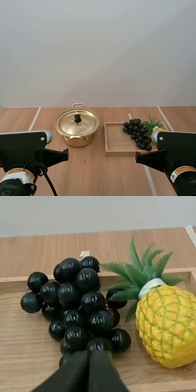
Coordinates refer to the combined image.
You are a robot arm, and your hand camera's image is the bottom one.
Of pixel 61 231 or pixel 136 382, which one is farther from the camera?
pixel 61 231

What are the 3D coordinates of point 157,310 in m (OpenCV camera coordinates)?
(0.048, 0.013, 0.245)

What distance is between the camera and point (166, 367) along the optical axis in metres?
0.26

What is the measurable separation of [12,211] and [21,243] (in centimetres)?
4.8

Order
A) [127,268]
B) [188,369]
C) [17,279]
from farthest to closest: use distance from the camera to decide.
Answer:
1. [17,279]
2. [127,268]
3. [188,369]

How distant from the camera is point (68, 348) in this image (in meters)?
0.25

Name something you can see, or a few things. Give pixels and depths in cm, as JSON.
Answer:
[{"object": "lowest grapes", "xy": [75, 306], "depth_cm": 27.9}, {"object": "pineapple", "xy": [175, 326], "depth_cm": 23.1}]

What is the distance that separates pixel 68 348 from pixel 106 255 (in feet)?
0.68

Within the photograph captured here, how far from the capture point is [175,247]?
432 mm

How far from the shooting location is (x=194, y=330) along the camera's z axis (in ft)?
0.75

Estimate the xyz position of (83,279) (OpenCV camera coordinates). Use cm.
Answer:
(-1.2, -1.3, 27.1)

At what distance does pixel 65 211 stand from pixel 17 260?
103 mm

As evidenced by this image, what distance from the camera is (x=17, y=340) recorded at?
0.30 metres

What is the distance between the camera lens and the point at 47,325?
311 mm

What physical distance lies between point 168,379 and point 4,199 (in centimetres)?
34.4

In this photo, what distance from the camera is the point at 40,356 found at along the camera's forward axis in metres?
0.28

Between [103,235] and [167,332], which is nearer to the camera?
[167,332]

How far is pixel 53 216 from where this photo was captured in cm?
46.4
